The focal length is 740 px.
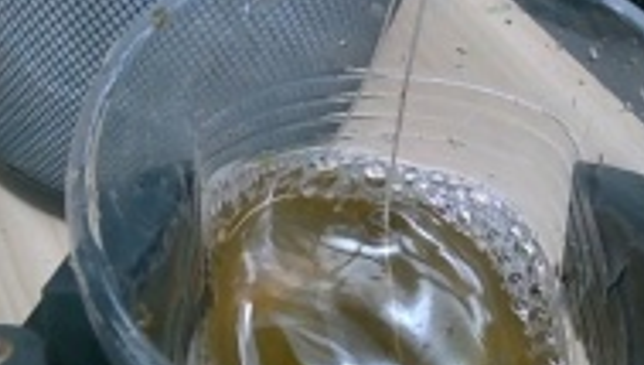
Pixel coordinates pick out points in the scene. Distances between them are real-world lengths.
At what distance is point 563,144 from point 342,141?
4.4cm

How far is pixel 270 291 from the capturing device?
0.153m

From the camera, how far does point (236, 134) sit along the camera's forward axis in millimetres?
127

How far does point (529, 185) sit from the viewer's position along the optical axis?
0.130m

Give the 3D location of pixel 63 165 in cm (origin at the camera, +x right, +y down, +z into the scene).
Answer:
(-10.3, -0.7, 29.4)

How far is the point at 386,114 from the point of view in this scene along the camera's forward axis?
0.139 metres

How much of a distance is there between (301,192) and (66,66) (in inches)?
5.97

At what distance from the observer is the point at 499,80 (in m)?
0.121

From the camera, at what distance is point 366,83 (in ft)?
0.434

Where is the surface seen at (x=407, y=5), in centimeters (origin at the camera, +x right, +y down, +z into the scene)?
(1.3, -2.8, 11.6)

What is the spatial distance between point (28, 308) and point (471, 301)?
0.635ft

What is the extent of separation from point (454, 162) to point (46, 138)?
19.9 cm

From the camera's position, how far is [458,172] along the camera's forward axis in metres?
0.144

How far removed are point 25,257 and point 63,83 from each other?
0.242ft

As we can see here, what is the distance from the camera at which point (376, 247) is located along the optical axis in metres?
0.156

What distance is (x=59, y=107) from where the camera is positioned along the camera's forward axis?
0.912ft

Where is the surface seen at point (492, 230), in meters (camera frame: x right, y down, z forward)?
(0.033, 0.009, 0.143)
